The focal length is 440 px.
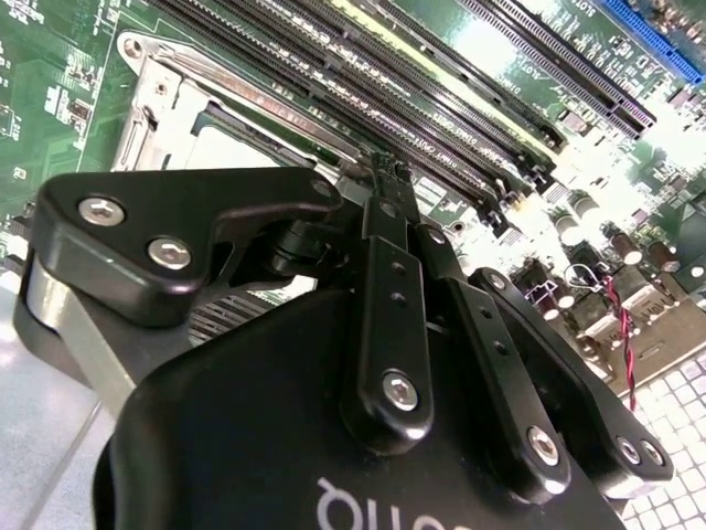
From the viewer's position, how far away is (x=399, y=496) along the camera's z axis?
0.062 m

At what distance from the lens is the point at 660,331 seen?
0.169 meters

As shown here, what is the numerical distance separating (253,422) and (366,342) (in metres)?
0.023

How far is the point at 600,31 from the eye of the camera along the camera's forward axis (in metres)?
0.129

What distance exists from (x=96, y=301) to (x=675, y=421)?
0.181 metres

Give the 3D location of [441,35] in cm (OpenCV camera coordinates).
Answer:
(2.7, -6.8, 13.1)

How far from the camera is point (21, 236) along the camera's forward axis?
0.535 ft

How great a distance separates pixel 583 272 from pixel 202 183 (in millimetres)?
144

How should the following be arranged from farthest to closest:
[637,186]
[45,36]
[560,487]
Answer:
[637,186]
[45,36]
[560,487]

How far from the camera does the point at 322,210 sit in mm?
112

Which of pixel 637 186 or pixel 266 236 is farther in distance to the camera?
pixel 637 186

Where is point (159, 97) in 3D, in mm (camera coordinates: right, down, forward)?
(-62, -54, 140)

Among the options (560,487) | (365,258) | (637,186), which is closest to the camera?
(560,487)

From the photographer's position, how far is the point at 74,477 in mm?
157

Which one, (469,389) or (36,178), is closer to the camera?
(469,389)

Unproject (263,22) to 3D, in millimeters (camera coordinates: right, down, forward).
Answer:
(-26, -71, 129)

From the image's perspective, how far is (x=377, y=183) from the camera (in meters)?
0.141

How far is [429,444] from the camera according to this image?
0.072 meters

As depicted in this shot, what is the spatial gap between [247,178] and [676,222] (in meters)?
0.163

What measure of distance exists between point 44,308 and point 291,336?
0.144 ft

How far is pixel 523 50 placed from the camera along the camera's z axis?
126 millimetres

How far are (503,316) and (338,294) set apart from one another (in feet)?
0.160
